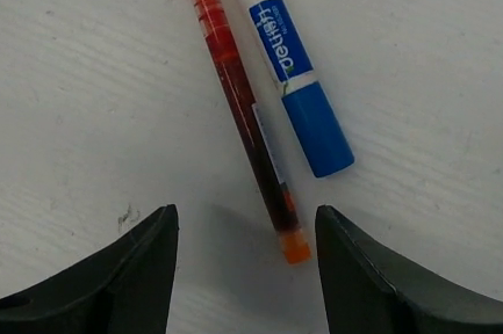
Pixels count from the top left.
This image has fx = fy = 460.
**How big is the gap between the gripper tips and the blue cap at pixel 316,126?**
0.03 m

